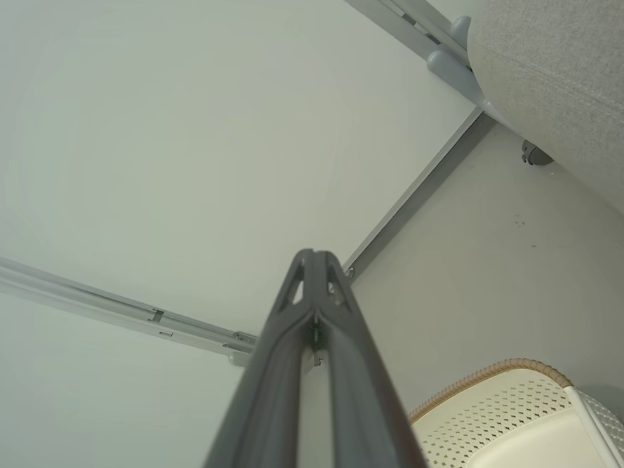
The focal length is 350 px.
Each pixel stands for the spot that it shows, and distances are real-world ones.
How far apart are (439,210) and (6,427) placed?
1124mm

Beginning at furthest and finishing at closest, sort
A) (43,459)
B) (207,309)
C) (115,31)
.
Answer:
(207,309) → (43,459) → (115,31)

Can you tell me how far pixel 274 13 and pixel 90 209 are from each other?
636 millimetres

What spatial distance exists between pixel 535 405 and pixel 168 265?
87.9 centimetres

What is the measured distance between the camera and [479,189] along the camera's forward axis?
76.2 cm

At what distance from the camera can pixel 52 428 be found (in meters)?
0.765

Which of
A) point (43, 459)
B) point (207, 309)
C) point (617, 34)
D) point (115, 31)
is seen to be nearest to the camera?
point (617, 34)

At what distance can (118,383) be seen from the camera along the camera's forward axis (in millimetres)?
850

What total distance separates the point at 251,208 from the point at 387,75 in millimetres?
437

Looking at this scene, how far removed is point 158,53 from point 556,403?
855 mm

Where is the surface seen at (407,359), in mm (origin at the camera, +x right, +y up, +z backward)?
(208, -275, -759)

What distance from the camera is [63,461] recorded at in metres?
0.768

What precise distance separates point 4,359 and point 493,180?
3.904 ft

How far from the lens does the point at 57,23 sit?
60.7 cm

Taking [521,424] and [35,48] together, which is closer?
[521,424]

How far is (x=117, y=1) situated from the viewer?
0.596 meters

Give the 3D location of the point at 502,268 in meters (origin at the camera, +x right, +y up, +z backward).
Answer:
(0.348, -0.063, -0.636)

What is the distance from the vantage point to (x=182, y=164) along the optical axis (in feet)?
2.594

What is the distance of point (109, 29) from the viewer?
0.621 m

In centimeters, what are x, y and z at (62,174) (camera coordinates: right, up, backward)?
(-58.7, 14.0, -78.4)

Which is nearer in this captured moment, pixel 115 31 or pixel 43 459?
pixel 115 31

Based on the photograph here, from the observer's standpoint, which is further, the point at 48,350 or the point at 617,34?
the point at 48,350

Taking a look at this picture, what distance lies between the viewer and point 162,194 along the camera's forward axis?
0.834 meters
